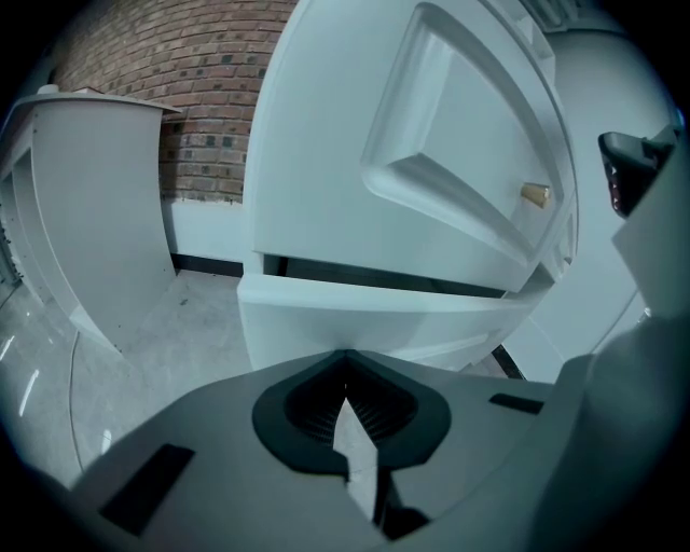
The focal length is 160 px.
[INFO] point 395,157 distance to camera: 71 millimeters
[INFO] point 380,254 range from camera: 99 millimeters
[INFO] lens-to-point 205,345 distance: 445 millimeters
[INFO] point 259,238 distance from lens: 96 millimeters
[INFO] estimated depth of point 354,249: 93 millimeters
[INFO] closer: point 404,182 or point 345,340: point 404,182
